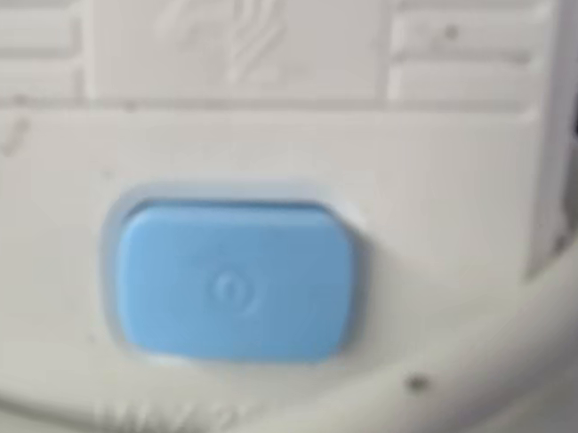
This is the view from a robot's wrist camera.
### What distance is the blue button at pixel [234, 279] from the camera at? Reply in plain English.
53mm.

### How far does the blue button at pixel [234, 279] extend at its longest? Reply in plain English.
around 21mm

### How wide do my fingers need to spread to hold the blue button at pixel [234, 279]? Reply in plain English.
Close to 13mm.

